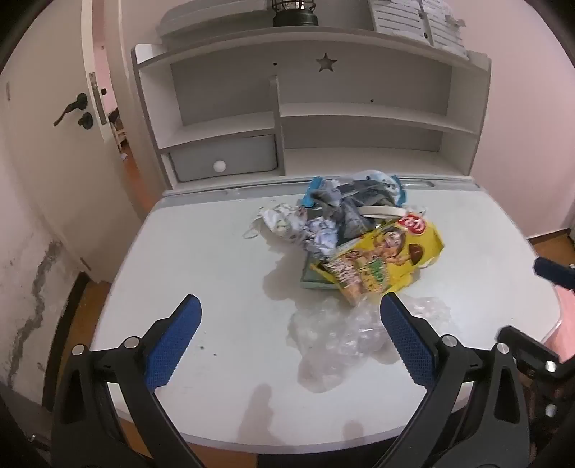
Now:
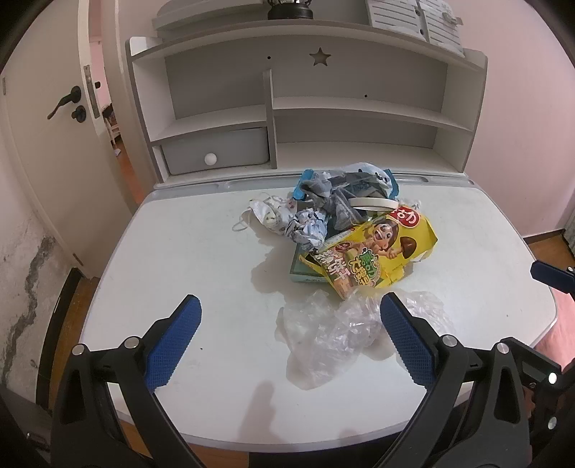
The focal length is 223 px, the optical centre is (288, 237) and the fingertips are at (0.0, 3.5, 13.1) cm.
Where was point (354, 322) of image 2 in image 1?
[364, 328]
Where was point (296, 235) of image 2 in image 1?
[307, 244]
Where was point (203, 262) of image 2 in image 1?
[214, 269]
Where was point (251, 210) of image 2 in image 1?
[262, 218]
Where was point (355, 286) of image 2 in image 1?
[365, 292]
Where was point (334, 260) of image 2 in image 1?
[344, 268]
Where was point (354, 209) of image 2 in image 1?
[363, 217]
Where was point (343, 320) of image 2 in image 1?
[353, 326]
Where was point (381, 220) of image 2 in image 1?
[389, 228]
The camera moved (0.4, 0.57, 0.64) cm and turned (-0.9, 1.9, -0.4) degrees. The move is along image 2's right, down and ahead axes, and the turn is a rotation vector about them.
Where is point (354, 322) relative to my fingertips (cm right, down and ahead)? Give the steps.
In image 1: (364, 328)
Lens distortion: too large to triangulate
Depth by eye ≈ 18.3 cm
Right of the camera ≈ 5.9 cm
Down from the camera ≈ 7.6 cm
From the fingertips = (right, down, depth) - fingertips = (5.9, 7.6, 18.3) - (0.0, 3.5, 13.1) = (5.9, 4.1, 5.2) cm
If I closed now, would that point be between the fingertips? no
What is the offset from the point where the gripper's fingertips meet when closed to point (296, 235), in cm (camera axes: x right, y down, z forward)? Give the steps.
In image 1: (307, 244)
Lens distortion: small
Corrected for the turn = (307, 244) rotated by (0.9, -1.9, 0.4) degrees = (300, 241)
Shift in y = 241 - 235 = 6 px, too small to triangulate
Depth by eye ≈ 22.5 cm
Right of the camera = (x - centre x) × depth / focal length = (296 - 288) × 22.5 / 223 = 0.8 cm
Down from the camera = (y - centre y) × depth / focal length = (235 - 237) × 22.5 / 223 = -0.2 cm
From the fingertips = (right, down, depth) - fingertips = (0.8, -0.2, 22.5) - (0.0, 3.5, 13.1) = (0.8, -3.7, 9.4) cm
If I closed now, would that point be between the fingertips? no
